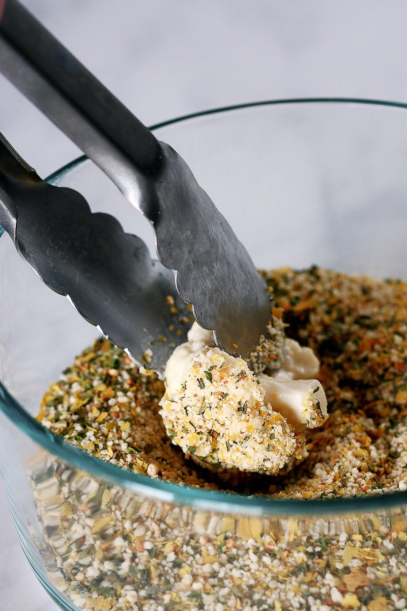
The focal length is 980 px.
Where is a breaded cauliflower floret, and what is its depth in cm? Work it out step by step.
Location: (239, 406)
Endpoints: (167, 390), (320, 423)
Size in the image = sqrt((320 - 167)**2 + (423 - 390)**2) = 157 px
Real size ~ 4.9 cm
Distance from the camera = focal length * real size / size in the image = 980 * 4.9 / 157 = 30.6 cm
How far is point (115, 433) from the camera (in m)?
0.32
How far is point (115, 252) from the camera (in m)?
0.33
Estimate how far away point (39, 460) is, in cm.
28.5
